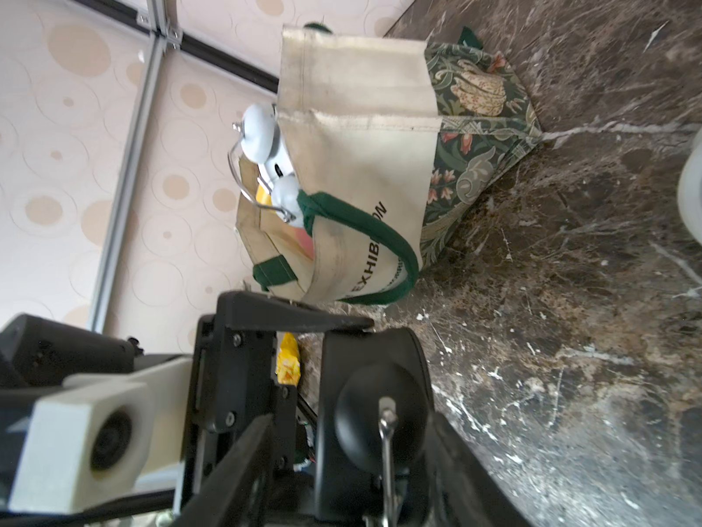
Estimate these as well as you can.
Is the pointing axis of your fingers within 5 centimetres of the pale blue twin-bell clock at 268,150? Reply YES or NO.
NO.
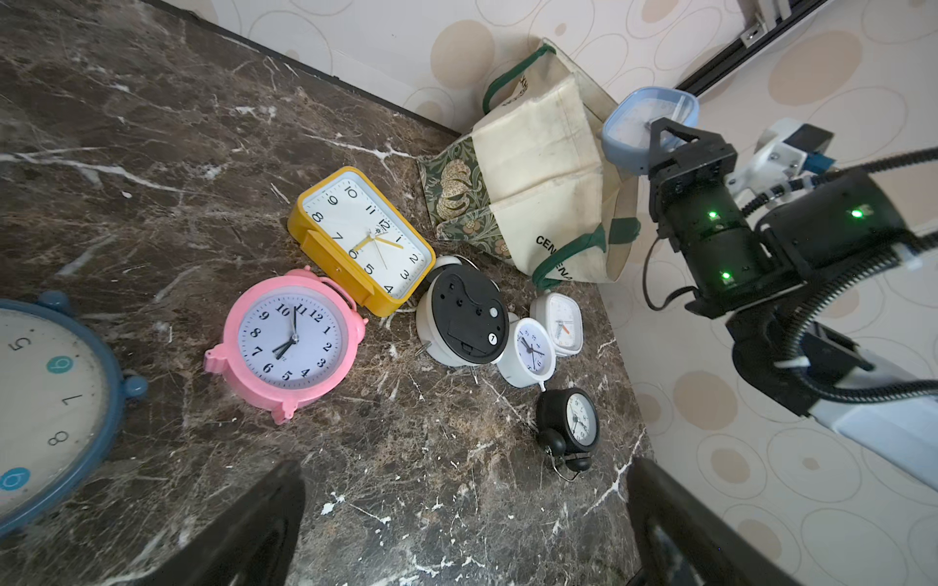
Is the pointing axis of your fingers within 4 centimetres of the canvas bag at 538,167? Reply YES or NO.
NO.
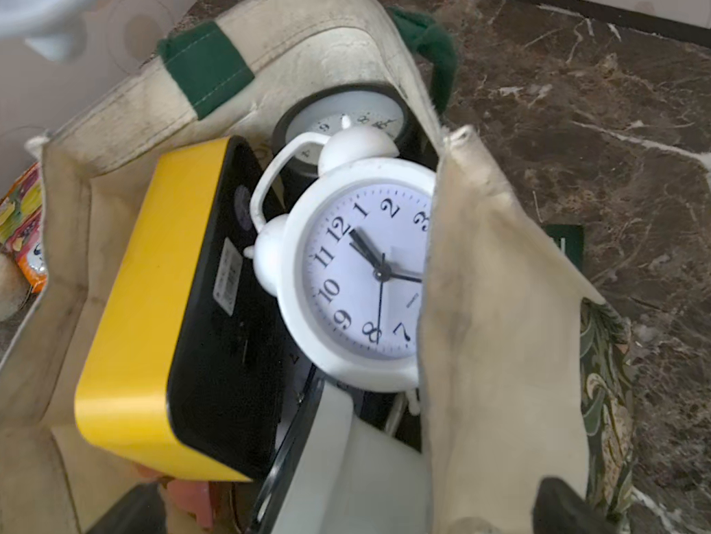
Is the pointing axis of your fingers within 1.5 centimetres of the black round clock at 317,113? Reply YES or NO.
NO.
